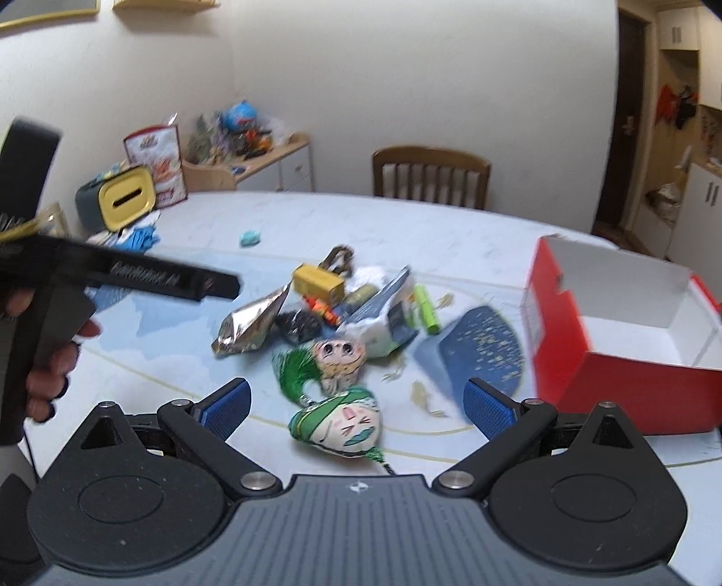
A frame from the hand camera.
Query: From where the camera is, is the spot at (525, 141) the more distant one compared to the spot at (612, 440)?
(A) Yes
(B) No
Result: (A) Yes
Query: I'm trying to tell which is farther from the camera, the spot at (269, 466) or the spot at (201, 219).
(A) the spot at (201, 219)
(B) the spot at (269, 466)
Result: (A) the spot at (201, 219)
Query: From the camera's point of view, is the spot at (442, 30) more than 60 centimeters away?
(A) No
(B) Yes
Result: (B) Yes
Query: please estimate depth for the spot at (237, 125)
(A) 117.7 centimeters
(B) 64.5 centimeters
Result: (A) 117.7 centimeters
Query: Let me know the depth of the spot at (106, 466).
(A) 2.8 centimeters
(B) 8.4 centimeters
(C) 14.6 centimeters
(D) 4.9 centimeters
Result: (D) 4.9 centimeters
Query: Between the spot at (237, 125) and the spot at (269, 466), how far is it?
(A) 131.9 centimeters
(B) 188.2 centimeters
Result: (A) 131.9 centimeters
